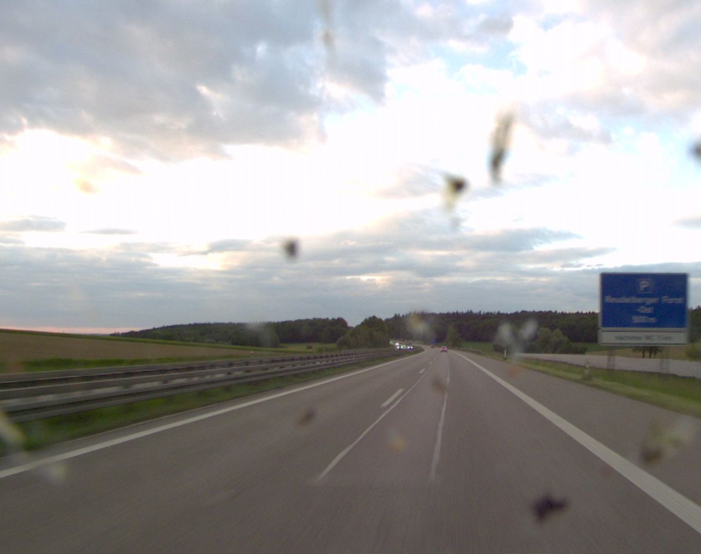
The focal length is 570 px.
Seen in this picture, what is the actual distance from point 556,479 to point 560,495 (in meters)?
0.69

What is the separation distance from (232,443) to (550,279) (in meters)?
19.2

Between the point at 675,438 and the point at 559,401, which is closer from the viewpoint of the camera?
the point at 675,438

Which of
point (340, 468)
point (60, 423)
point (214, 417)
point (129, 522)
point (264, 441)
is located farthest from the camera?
point (214, 417)

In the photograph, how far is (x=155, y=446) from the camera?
30.8ft

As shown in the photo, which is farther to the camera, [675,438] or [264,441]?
[264,441]

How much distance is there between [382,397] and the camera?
17.0 m

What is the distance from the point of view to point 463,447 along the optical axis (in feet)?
26.3

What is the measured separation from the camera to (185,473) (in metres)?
7.23

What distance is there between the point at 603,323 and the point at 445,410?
14433 millimetres

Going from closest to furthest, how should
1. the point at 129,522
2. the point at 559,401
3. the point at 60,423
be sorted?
1. the point at 129,522
2. the point at 60,423
3. the point at 559,401

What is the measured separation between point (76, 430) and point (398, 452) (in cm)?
640

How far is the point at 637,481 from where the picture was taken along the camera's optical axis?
221 inches

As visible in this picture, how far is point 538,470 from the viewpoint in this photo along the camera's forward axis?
6.30m

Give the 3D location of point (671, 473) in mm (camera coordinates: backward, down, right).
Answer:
(-5793, 2192, 3668)

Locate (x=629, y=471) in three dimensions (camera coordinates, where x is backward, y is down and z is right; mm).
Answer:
(-6022, 2232, 3267)

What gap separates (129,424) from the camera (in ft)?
40.1

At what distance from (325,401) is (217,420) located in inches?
163

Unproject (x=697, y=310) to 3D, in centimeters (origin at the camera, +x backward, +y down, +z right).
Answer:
(-2302, 135, 1536)

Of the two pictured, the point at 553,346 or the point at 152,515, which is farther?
the point at 553,346

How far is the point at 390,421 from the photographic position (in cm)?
1120

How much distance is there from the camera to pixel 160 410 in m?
14.1

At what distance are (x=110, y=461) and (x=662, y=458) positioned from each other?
7.51 meters
